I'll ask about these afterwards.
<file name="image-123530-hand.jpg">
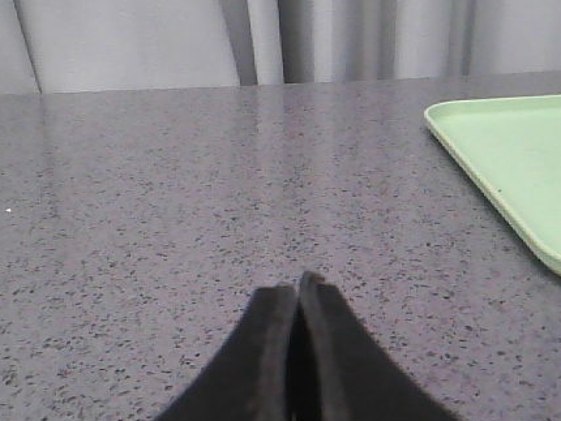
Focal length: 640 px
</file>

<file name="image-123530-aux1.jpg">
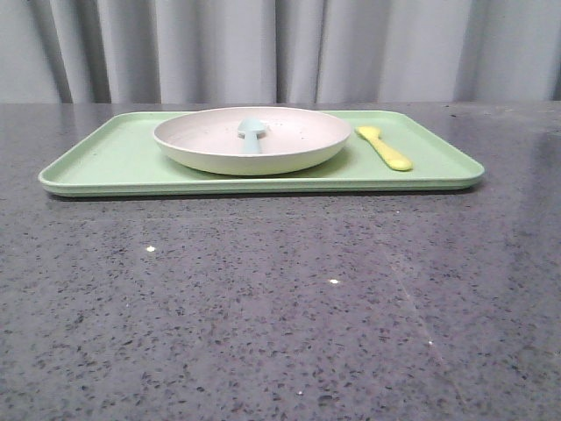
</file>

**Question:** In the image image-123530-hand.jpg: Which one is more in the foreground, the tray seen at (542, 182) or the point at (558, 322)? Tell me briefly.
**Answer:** The point at (558, 322).

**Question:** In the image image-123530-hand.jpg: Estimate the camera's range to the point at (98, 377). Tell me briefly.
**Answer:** Roughly 9.6 inches from the viewpoint.

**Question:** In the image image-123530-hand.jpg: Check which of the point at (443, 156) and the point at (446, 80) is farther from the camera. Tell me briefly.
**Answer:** The point at (446, 80).

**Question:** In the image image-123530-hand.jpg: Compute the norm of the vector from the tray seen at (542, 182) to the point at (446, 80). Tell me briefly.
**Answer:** Around 10.5 inches, point to point.

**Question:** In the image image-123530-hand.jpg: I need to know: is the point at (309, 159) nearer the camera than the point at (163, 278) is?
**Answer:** no

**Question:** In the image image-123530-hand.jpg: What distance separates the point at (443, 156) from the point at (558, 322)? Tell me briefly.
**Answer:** About 7.6 inches.

